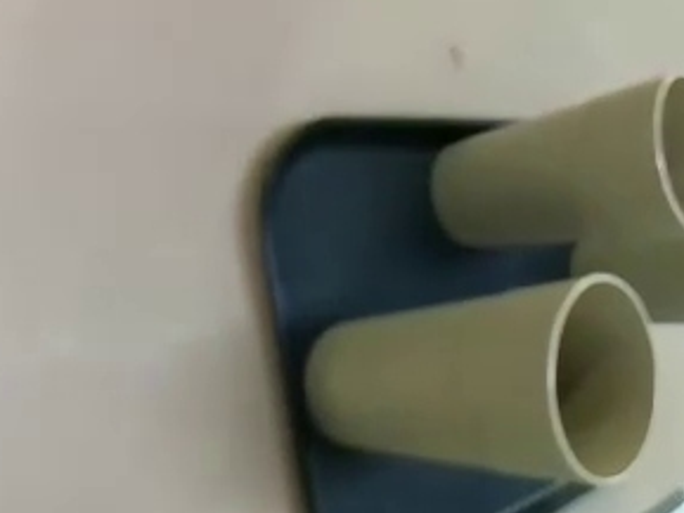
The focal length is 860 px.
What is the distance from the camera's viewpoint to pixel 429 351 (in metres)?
0.367

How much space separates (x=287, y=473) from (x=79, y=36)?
0.759 ft

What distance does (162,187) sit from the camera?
394 mm

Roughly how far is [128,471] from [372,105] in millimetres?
244

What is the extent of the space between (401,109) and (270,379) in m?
0.181

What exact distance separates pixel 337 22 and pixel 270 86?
0.065 meters

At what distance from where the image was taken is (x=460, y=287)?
1.694 feet

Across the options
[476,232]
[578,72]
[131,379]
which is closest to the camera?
[131,379]

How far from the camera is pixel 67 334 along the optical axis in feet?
1.166

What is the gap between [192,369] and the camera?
39.4cm

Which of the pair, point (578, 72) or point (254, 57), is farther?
point (578, 72)

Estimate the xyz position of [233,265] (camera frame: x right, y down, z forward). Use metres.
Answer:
(-0.053, 0.004, 0.415)

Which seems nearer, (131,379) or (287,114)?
(131,379)

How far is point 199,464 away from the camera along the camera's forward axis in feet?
1.278

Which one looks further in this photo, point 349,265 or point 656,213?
point 349,265

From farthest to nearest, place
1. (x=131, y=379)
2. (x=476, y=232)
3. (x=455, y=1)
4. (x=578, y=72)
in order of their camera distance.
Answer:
(x=578, y=72), (x=455, y=1), (x=476, y=232), (x=131, y=379)

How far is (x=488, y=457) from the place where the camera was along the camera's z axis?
0.351 m

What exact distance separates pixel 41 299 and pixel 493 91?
0.335 metres

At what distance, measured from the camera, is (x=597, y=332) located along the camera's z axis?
372 mm

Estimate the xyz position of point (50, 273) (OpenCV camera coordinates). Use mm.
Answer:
(-124, 6, 353)

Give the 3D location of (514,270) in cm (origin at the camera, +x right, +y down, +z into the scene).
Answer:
(11.2, 0.9, 55.3)

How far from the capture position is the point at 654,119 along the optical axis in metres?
0.386

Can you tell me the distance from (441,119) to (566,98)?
164 mm
